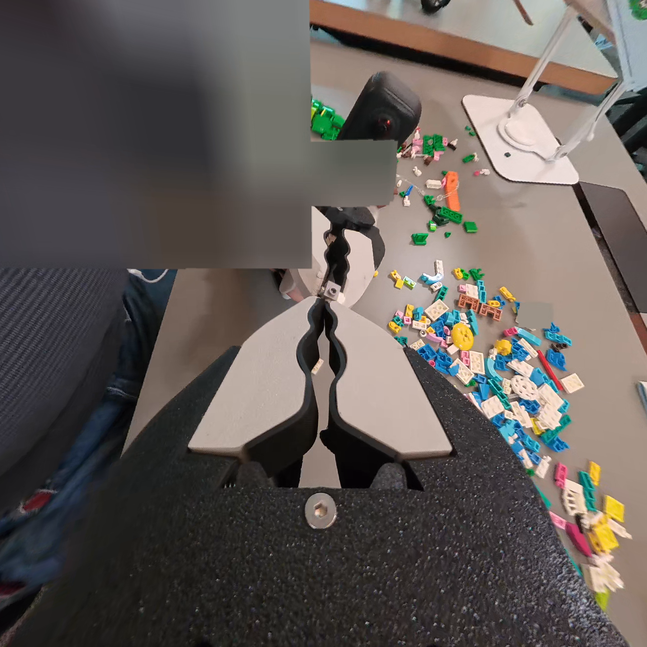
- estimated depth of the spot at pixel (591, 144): 531 millimeters
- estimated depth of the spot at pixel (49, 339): 175 millimeters
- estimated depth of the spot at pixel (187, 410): 72 millimeters
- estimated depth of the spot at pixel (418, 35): 512 millimeters
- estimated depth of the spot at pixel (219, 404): 74 millimeters
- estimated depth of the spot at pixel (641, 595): 239 millimeters
